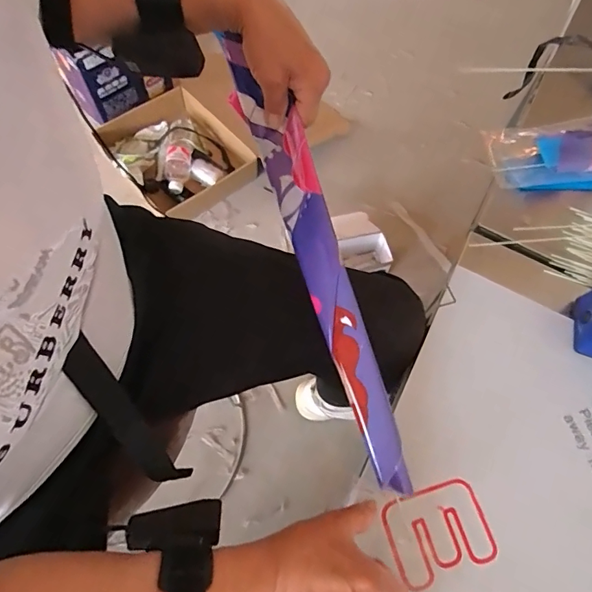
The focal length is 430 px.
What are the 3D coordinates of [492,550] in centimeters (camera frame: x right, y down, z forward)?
(17.9, 22.7, 41.1)

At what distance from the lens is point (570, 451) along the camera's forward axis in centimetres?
44.5

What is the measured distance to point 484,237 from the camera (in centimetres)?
54.2

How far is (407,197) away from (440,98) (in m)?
0.338

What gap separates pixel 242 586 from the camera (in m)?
0.323

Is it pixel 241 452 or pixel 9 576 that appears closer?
pixel 9 576

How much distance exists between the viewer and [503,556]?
0.409m

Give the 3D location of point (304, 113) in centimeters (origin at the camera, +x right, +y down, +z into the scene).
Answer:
(0.9, -17.1, 39.0)

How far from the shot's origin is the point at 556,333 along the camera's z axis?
0.493 meters

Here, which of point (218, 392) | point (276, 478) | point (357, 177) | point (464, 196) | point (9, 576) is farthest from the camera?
point (357, 177)

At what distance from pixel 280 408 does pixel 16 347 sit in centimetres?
71.6

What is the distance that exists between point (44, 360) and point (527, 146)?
0.607 metres

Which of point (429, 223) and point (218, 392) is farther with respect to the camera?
point (429, 223)

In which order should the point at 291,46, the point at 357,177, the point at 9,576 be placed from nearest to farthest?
the point at 9,576 < the point at 291,46 < the point at 357,177

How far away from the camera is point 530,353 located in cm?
48.4

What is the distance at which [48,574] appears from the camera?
11.35 inches

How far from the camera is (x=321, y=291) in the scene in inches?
16.12

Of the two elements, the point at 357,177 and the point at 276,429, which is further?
the point at 357,177

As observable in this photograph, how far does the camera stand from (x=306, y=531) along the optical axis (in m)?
0.362

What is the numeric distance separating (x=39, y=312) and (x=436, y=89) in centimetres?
121.1

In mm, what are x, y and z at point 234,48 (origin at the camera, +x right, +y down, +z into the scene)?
(-57, -234, 390)

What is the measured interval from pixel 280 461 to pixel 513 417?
50.4cm
